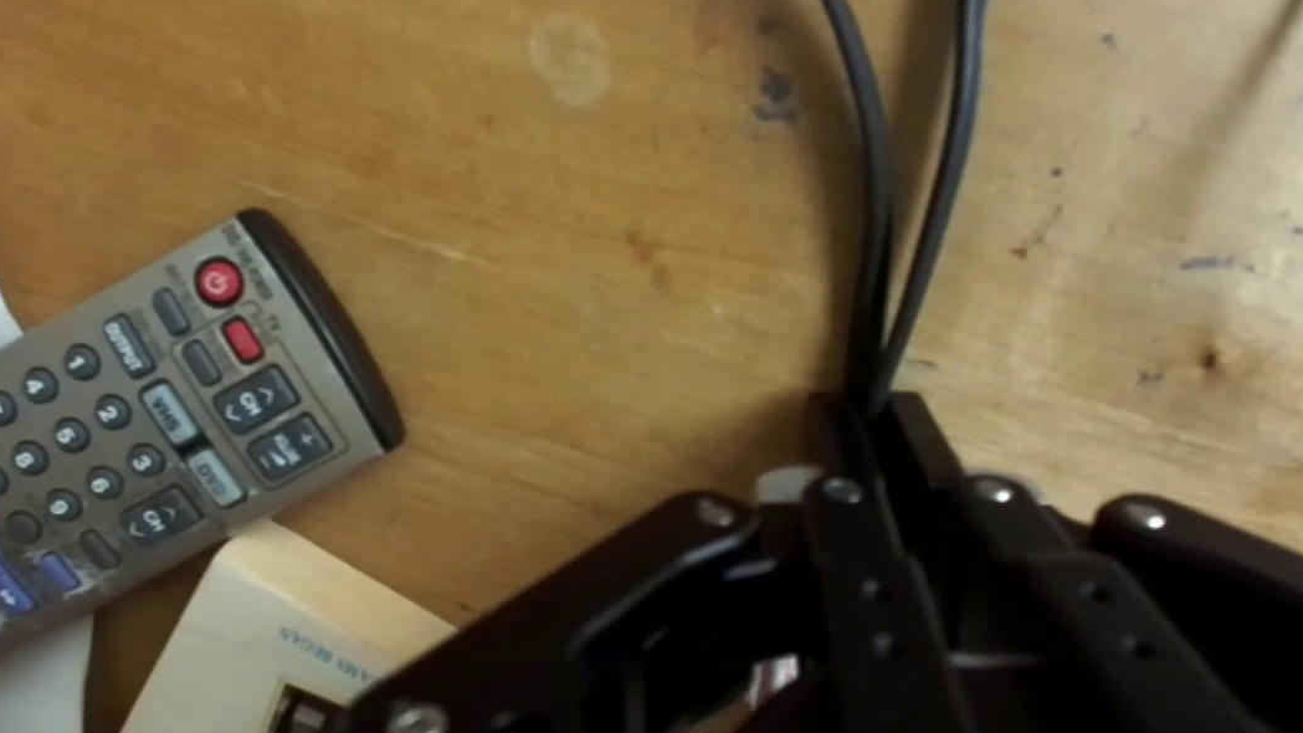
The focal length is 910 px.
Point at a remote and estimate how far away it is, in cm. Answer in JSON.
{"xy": [119, 441], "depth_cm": 16.7}
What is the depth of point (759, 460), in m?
0.176
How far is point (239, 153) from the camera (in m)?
0.170
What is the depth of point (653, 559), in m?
0.110
